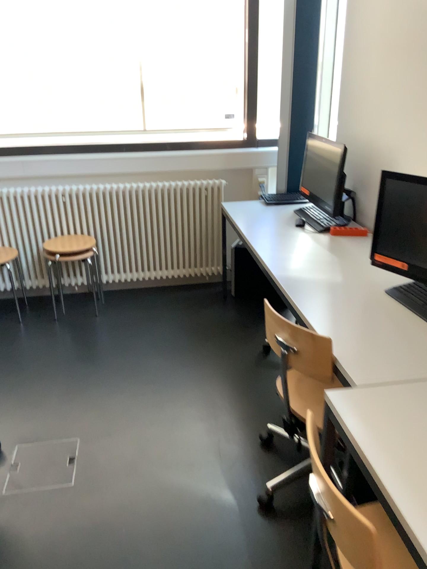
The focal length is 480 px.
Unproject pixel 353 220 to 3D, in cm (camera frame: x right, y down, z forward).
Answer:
(84, -35, 281)

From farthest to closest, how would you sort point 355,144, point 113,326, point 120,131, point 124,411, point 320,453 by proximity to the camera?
point 120,131
point 113,326
point 355,144
point 124,411
point 320,453

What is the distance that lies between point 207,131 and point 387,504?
309 cm

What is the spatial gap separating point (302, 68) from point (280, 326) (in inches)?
84.8

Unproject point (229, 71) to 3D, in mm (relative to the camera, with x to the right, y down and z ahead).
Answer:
(121, -1524, 3492)

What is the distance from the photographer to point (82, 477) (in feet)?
6.50

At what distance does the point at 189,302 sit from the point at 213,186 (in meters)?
0.88

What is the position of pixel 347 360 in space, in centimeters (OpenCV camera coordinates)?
(42, 25, 147)

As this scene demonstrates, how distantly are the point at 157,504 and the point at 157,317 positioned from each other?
156cm

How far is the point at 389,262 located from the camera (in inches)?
74.6

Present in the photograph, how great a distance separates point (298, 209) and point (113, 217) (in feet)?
4.47

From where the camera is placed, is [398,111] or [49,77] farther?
[49,77]

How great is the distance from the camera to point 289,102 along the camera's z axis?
316cm

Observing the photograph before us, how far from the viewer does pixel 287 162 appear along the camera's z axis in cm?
330

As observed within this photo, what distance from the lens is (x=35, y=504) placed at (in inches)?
73.3

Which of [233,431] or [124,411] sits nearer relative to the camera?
[233,431]

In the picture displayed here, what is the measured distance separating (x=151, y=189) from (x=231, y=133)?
0.76 metres

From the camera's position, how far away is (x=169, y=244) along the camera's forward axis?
144 inches

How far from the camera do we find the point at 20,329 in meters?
3.19

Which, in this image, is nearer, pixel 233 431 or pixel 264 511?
pixel 264 511

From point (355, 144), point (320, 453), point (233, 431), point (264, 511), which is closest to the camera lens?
point (320, 453)

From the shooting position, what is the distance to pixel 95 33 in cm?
326

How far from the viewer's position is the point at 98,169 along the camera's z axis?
3.38m
